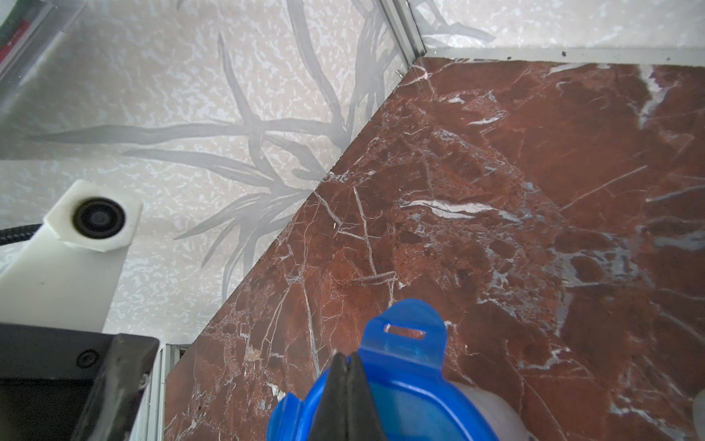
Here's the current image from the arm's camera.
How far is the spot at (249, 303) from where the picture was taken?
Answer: about 40.3 cm
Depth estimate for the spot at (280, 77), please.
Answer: about 39.1 cm
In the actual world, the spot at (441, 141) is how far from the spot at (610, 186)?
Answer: about 16.3 cm
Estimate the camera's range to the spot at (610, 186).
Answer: about 19.5 cm
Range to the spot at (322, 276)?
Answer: about 33.5 cm
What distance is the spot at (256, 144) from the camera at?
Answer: about 41.9 cm
